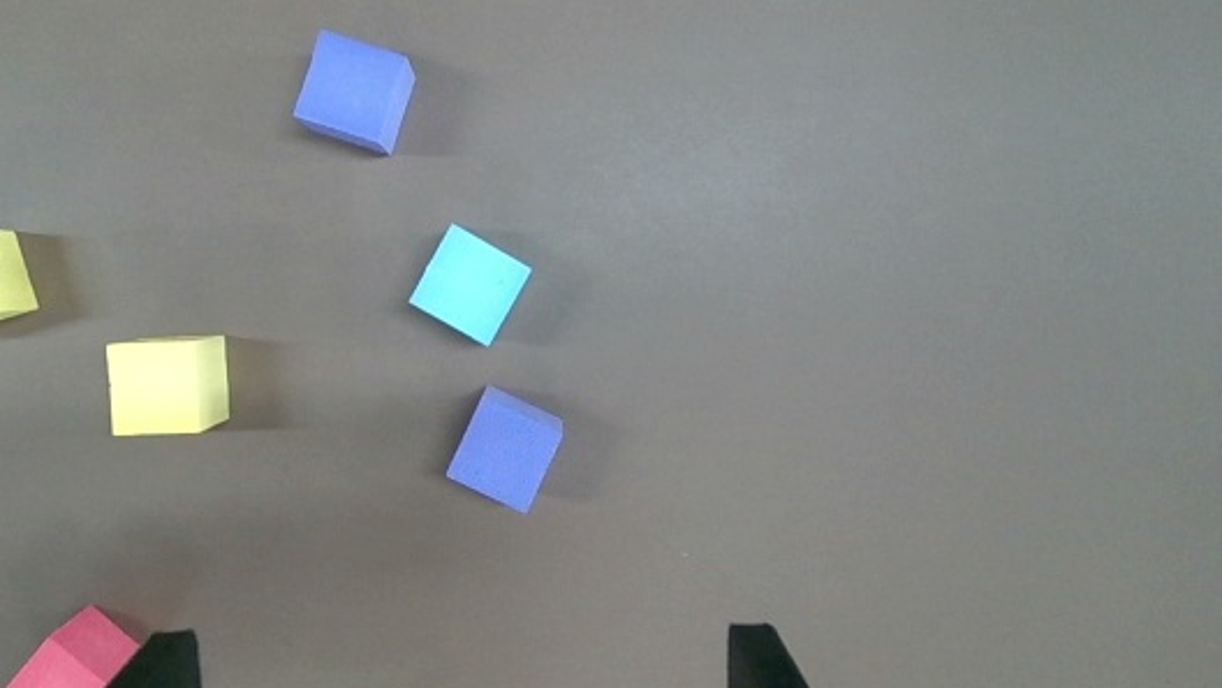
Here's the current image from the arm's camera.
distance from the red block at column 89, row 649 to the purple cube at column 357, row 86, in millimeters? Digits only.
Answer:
428
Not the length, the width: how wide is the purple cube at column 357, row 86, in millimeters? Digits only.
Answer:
68
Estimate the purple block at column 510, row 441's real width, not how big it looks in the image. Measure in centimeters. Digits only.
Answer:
6.0
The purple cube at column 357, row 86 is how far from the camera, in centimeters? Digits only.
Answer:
58.7
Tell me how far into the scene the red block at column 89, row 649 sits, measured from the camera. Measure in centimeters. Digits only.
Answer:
61.6
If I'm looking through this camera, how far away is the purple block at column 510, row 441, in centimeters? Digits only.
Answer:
59.6
